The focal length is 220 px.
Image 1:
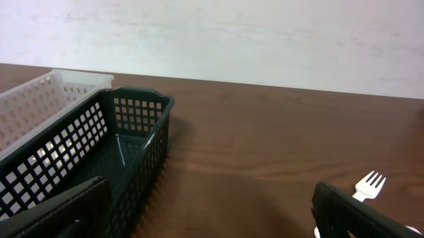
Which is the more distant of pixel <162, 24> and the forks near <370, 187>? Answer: pixel <162, 24>
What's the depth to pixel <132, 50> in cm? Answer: 58.2 cm
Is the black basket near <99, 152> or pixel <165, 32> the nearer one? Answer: the black basket near <99, 152>
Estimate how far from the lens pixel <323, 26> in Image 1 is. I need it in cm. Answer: 50.7 cm
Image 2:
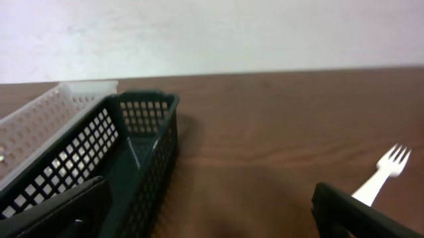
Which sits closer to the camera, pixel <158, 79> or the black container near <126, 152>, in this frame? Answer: the black container near <126, 152>
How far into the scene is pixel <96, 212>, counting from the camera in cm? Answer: 8.6 cm
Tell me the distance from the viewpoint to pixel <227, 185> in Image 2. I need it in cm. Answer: 29.2 cm
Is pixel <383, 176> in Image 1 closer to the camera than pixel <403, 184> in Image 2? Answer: no
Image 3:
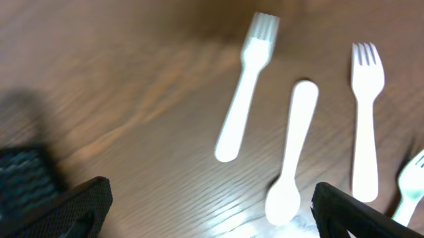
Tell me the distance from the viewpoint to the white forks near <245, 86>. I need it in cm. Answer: 23.8 cm
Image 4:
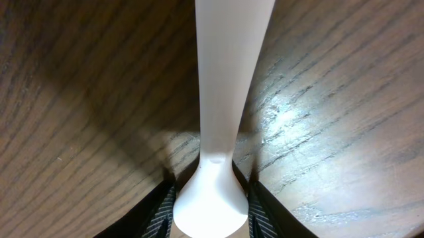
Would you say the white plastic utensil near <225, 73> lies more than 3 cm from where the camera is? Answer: yes
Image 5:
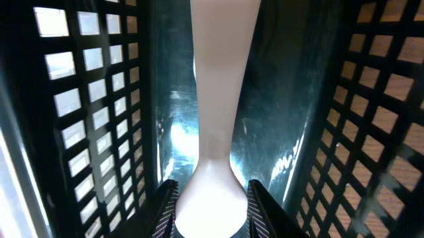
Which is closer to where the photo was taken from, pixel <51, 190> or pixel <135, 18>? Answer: pixel <51, 190>
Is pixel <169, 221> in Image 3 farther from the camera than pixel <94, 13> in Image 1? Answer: no
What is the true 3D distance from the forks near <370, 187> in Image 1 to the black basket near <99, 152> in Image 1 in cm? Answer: 41.8 cm
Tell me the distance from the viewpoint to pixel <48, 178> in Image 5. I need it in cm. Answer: 6.8 cm
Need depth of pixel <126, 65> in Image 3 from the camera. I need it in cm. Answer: 26.5 cm
